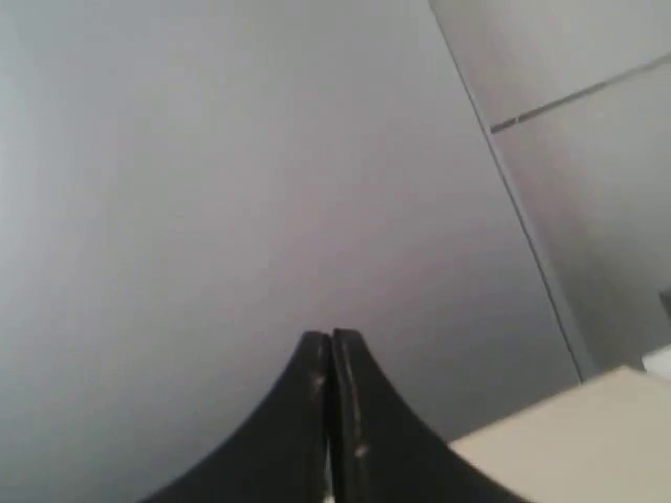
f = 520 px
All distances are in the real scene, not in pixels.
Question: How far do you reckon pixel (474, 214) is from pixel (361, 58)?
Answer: approx 0.324 metres

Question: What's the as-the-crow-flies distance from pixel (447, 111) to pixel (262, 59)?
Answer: Just about 0.318 metres.

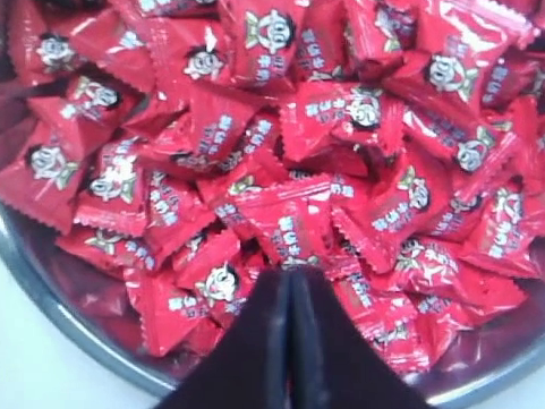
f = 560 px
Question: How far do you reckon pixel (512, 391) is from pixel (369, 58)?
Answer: approx 0.169 metres

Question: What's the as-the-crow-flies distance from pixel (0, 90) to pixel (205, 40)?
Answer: Just about 0.068 metres.

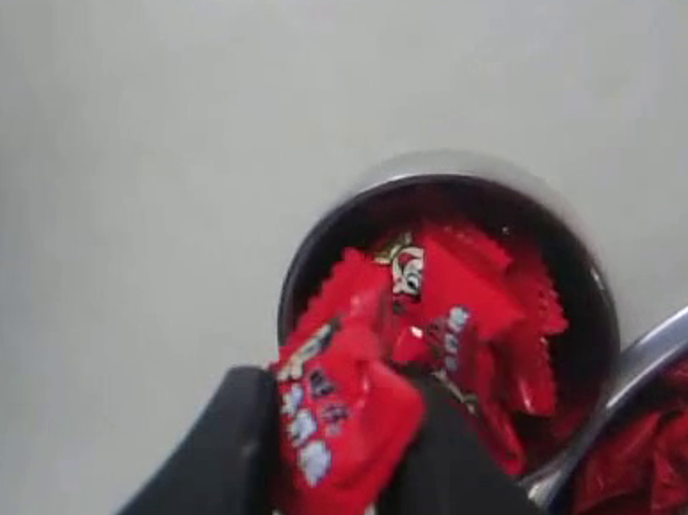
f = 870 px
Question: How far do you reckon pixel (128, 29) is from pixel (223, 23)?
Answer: approx 0.029 metres

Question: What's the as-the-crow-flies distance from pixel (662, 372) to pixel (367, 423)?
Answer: Just about 0.143 metres.

